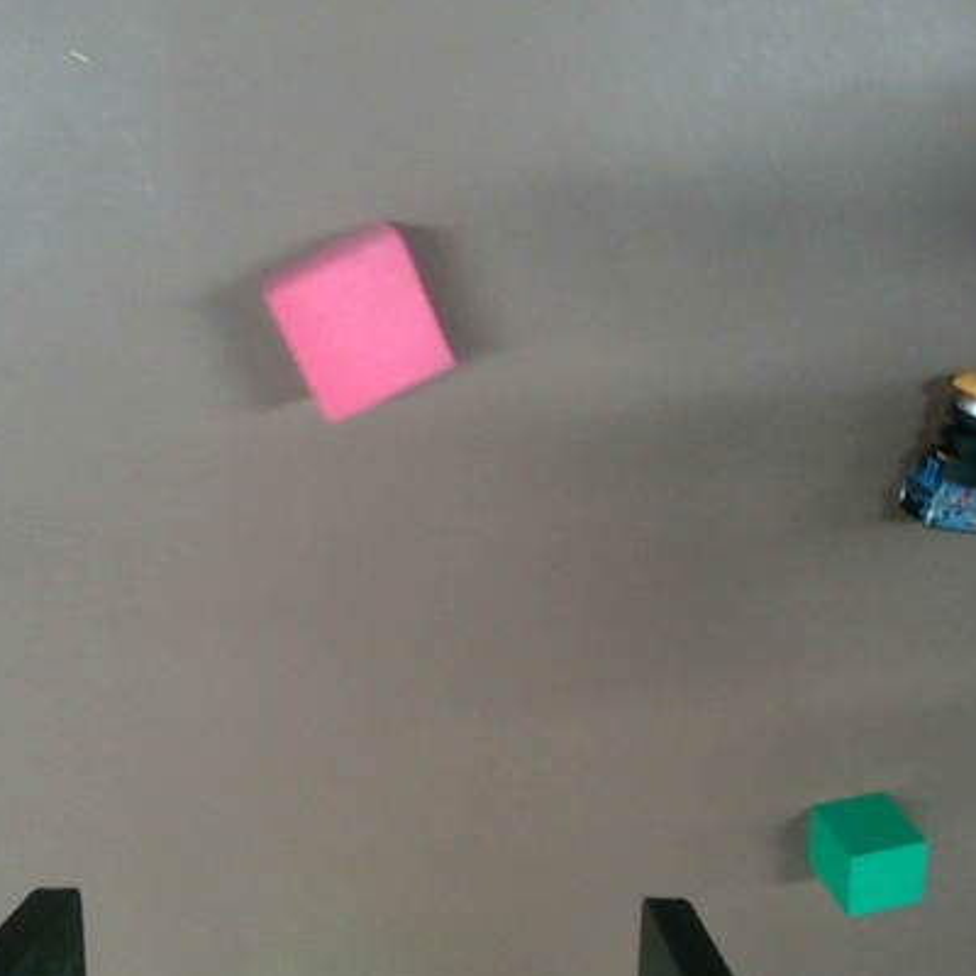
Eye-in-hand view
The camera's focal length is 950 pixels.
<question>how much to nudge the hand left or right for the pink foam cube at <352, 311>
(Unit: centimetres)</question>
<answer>left: 1.9 centimetres</answer>
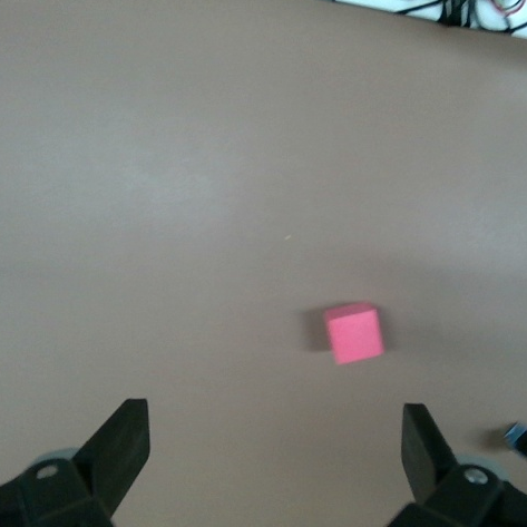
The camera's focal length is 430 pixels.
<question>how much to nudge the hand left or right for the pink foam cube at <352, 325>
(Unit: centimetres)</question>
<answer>right: 7.2 centimetres</answer>
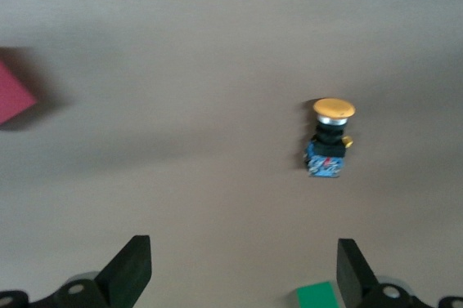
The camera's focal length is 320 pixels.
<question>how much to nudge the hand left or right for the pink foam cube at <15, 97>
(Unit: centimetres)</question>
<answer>left: 20.7 centimetres</answer>
